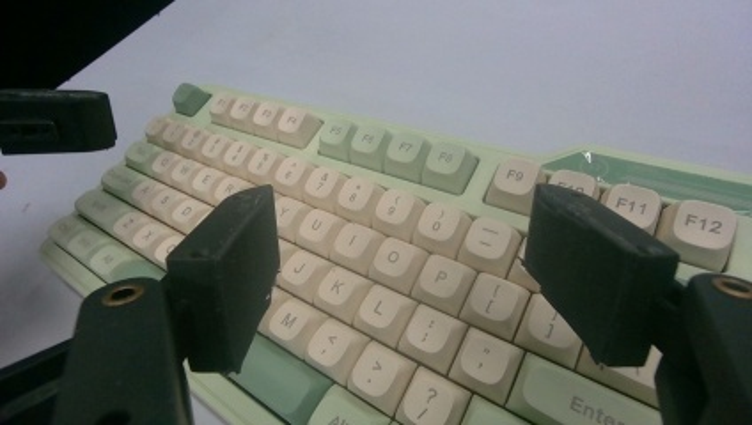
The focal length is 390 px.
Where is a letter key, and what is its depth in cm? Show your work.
Pixel: (391, 257)
Edge pixels: (376, 254), (418, 274)
Apparent size = sqrt((418 - 376)^2 + (274 - 254)^2) = 47 px
Physical size: about 1.7 cm
Depth = focal length * physical size / apparent size = 390 * 1.7 / 47 = 14.1 cm
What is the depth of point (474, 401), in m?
0.11
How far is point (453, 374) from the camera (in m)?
0.12
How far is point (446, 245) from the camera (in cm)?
13.9
